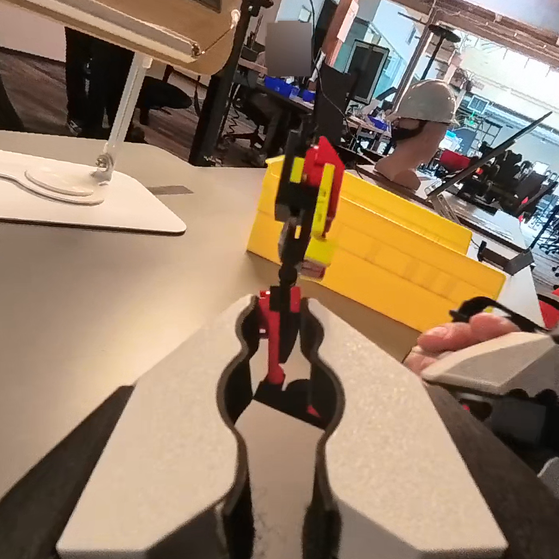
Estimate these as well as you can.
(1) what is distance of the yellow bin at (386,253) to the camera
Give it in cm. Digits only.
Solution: 48.5
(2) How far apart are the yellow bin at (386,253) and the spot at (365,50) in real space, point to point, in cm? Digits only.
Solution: 286.4
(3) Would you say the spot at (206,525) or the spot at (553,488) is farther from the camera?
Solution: spot at (553,488)
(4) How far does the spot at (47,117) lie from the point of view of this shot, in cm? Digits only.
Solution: 330.7
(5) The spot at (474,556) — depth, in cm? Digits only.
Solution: 5.7
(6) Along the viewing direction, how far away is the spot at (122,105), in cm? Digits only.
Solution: 51.1
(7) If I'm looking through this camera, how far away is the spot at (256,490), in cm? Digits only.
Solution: 21.9
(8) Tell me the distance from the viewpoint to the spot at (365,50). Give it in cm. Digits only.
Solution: 297.7
